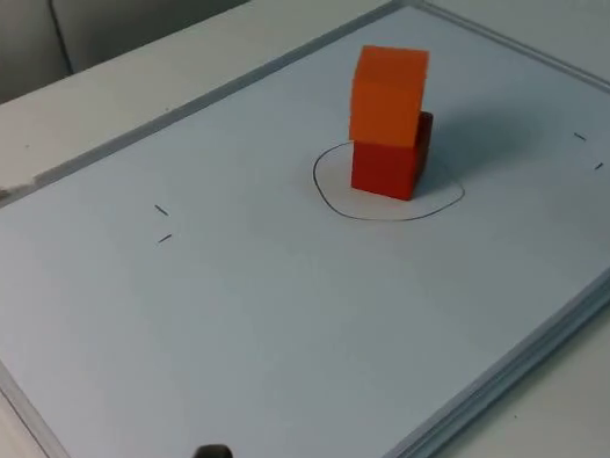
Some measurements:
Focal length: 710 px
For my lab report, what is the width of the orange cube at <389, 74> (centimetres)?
5.0 centimetres
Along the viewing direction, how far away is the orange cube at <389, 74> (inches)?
20.0 inches
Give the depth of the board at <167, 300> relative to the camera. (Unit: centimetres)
51.3 centimetres
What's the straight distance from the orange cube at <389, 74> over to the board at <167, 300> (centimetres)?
22.6 centimetres
